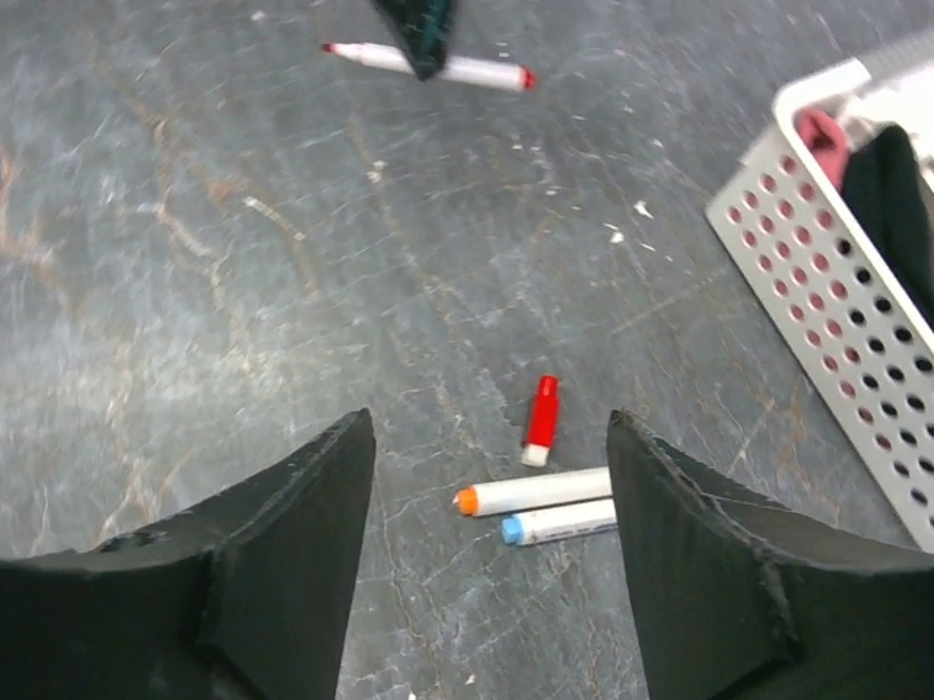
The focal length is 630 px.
(1) Sweeping a ruler's edge top-to-bottom across the picture, which object does it meet first, the white pen located at (488, 73) or the blue cap located at (514, 531)?
Solution: The white pen
(2) Viewing this photo on a small screen that starts at the top and scrolls down, which of the blue cap located at (514, 531) or the white pen located at (488, 73) comes into view last?
Solution: The blue cap
